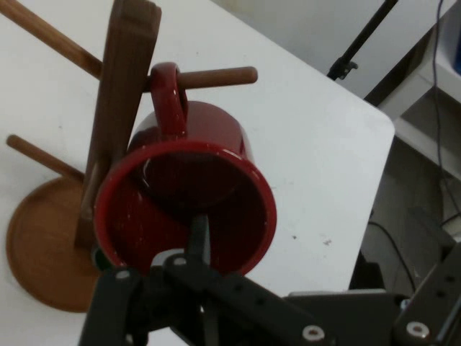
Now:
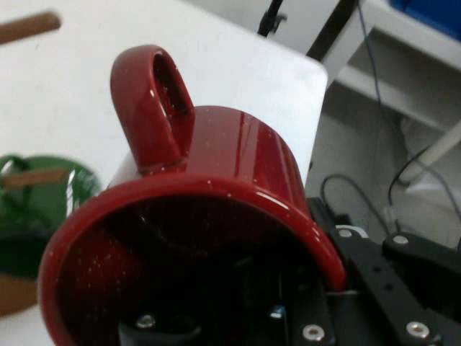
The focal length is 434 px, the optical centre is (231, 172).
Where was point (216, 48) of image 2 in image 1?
[296, 88]
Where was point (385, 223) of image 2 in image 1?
[413, 279]
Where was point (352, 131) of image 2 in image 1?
[393, 182]
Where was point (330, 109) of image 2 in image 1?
hidden
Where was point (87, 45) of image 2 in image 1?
hidden
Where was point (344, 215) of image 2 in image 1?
[375, 264]
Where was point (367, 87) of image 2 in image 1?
[417, 143]
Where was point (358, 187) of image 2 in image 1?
[392, 238]
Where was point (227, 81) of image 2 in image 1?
[303, 120]
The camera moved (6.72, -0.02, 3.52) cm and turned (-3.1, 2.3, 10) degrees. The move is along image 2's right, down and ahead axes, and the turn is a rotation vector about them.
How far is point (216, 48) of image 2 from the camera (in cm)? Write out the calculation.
In image 1: (296, 88)
Lens distortion: small
Corrected for the turn = (296, 88) rotated by (3.1, -2.3, -10) degrees = (261, 55)
Disparity in x = 261 - 216 = 45 px
Pixels from centre = 261 - 231 = 30 px
Depth = (focal length × move right - pixels from centre × move ahead) / disparity = (434 × 6.72 - 30 × 3.52) / 45 = (2916.48 - 105.6) / 45 = 2810.88 / 45 = 62.5 cm
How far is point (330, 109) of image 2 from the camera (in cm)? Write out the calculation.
In image 1: hidden, so can't triangulate
Estimated depth ≈ 136.8 cm
